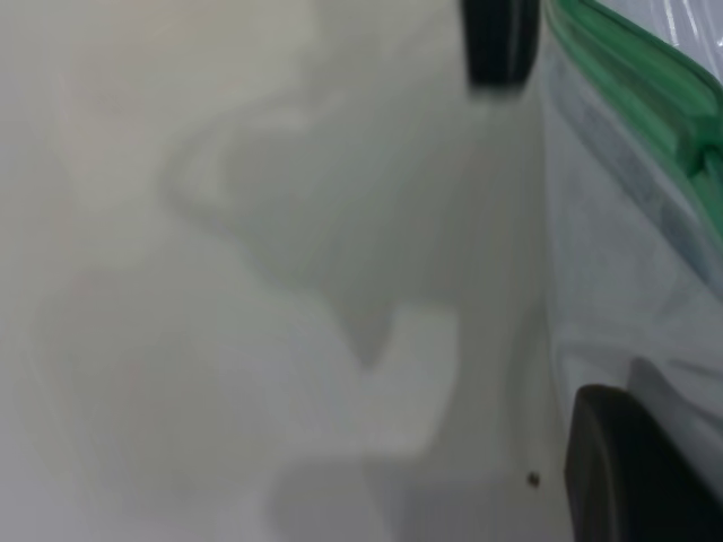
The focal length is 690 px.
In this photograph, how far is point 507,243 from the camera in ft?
0.930

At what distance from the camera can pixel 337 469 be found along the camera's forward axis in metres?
0.257

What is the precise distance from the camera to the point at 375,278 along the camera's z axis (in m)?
0.280

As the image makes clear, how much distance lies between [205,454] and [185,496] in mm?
16

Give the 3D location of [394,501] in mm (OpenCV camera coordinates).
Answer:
(9, 81, 253)

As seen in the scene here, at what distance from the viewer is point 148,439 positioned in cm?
26.1

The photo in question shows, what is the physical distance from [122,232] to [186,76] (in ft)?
0.253

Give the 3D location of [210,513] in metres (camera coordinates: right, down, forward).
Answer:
(-0.057, 0.085, 0.253)

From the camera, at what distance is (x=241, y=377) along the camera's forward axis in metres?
0.268

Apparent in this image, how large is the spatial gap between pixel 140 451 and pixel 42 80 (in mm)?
171

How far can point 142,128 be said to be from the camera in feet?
0.989

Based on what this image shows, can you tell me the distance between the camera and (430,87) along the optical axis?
306 millimetres

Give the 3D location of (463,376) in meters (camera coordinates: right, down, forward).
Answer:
(0.037, 0.038, 0.268)

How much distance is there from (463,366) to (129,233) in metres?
0.147

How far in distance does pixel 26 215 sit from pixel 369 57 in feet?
0.529

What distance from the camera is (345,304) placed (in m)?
0.277

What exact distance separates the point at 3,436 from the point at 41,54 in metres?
0.168

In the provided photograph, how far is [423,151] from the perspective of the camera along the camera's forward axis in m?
0.296
